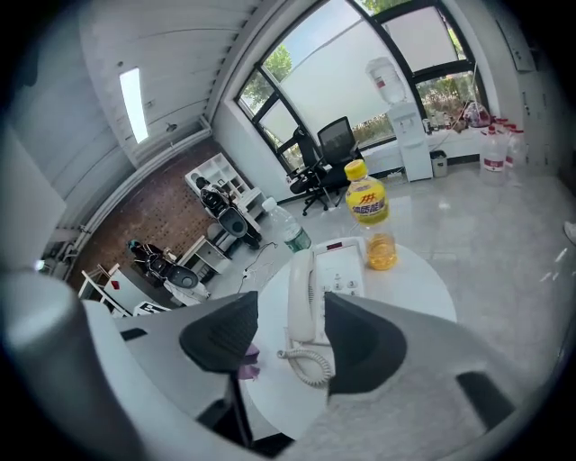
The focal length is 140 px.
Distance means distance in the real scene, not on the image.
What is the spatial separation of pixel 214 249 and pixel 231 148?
2.419m

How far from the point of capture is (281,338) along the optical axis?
0.879 feet

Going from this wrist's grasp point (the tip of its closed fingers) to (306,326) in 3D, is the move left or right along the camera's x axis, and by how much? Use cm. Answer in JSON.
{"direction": "right", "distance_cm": 3.8}

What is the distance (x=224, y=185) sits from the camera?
2.905 metres

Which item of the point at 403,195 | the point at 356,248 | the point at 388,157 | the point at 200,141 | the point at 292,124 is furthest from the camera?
the point at 200,141

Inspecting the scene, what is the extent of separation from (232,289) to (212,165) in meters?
2.636

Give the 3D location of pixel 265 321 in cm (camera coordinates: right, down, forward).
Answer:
(-7.0, 27.0, 33.5)

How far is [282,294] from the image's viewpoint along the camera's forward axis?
375mm

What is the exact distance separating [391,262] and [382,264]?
0.067 feet

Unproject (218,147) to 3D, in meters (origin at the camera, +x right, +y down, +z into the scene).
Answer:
(-1.839, -2.045, 2.961)

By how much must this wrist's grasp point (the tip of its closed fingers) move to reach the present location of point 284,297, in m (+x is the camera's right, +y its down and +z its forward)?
(-0.007, 0.150, 0.256)

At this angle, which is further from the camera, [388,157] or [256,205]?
[256,205]

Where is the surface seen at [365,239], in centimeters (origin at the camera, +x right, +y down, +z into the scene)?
(14.4, 2.3, 23.7)

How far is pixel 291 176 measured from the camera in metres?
2.935

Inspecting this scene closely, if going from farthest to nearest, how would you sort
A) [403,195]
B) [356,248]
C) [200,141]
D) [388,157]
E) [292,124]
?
[200,141], [292,124], [388,157], [403,195], [356,248]

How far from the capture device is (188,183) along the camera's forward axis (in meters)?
2.391

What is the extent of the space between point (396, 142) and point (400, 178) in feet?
1.520

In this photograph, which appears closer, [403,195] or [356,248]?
[356,248]

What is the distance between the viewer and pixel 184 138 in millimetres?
2398

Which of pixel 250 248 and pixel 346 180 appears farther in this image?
pixel 250 248

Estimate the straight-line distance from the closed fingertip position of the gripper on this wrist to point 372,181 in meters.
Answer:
0.192

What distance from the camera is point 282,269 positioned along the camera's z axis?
1.511ft

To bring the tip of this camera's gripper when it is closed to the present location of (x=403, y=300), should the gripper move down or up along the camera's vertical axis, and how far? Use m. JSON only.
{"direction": "down", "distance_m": 0.082}

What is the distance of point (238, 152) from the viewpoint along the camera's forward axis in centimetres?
287.5

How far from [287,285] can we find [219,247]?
2.872 metres

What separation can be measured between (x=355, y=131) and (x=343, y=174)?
96.6cm

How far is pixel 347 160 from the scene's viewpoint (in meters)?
1.606
